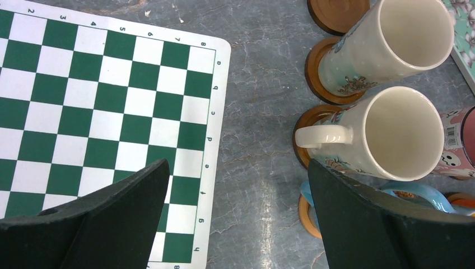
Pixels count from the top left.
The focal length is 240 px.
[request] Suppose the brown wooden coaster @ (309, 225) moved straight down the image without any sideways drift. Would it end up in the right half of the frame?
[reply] yes
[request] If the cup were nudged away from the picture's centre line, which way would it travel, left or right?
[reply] right
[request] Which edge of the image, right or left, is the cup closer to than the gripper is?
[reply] right
